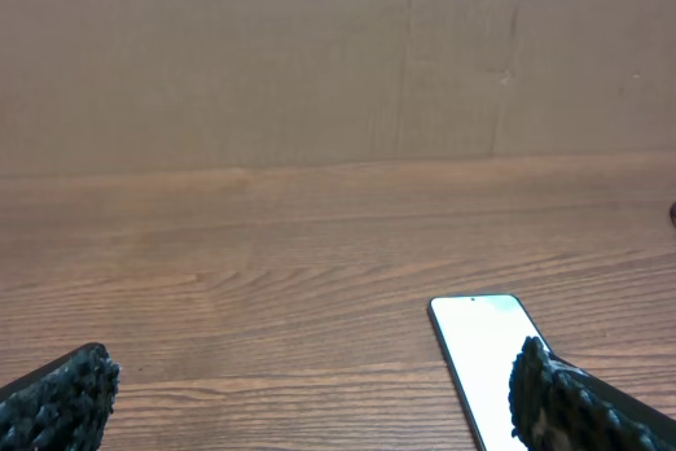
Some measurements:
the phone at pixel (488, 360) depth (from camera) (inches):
11.7
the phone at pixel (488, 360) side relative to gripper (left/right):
right
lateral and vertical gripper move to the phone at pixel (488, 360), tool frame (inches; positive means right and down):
4.8, 5.9
